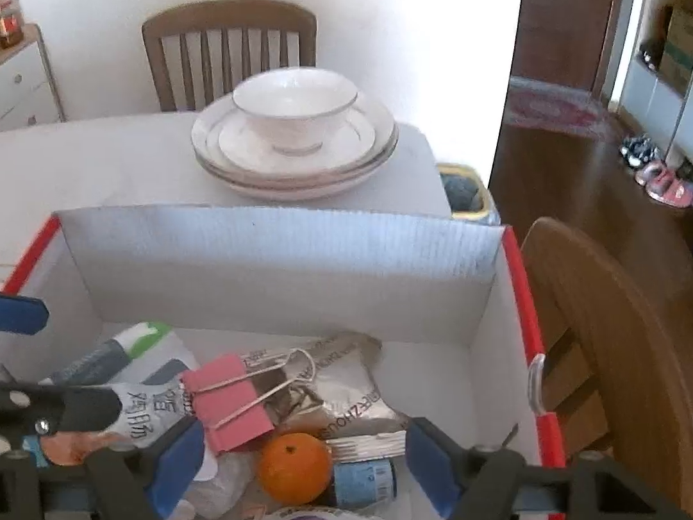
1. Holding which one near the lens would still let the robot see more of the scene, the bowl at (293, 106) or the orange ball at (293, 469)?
The orange ball
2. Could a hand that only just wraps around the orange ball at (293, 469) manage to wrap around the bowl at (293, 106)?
No
